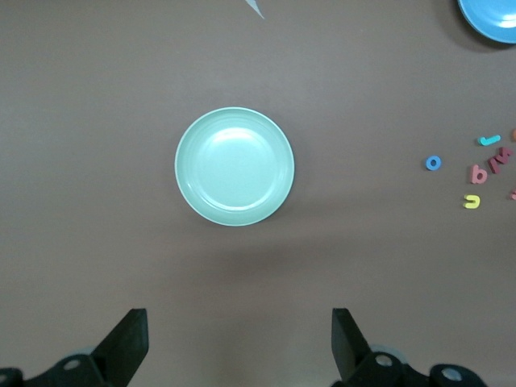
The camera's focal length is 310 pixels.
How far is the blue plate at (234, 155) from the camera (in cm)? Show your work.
Actual span ≈ 19.6 cm
Opposite edges: (234, 107), (234, 225)
Span in the image = 225 − 107 = 118 px
Depth = focal length × actual span ÷ span in the image = 310 × 19.6 ÷ 118 = 51.5 cm
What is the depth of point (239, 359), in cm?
61.2
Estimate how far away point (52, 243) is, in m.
0.573
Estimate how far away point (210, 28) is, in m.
0.505
